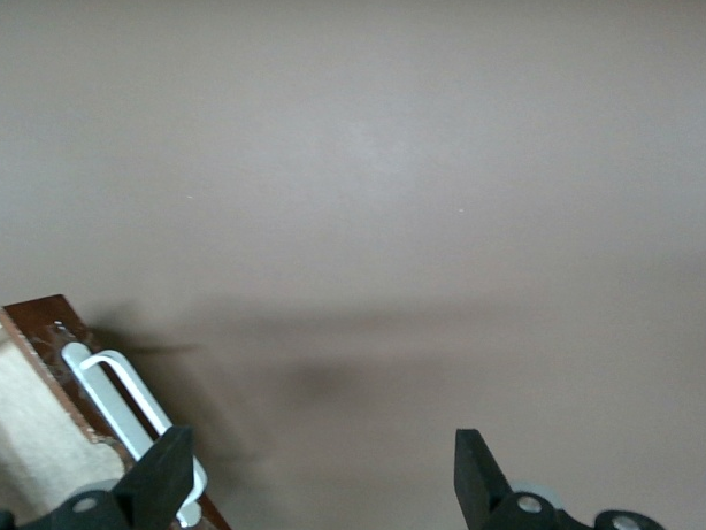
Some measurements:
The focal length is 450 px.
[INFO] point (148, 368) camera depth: 59 cm
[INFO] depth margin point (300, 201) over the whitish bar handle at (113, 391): 14 cm
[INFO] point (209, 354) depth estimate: 58 cm
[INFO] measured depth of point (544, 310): 56 cm
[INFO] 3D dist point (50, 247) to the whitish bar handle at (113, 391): 27 cm
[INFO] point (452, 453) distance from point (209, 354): 35 cm
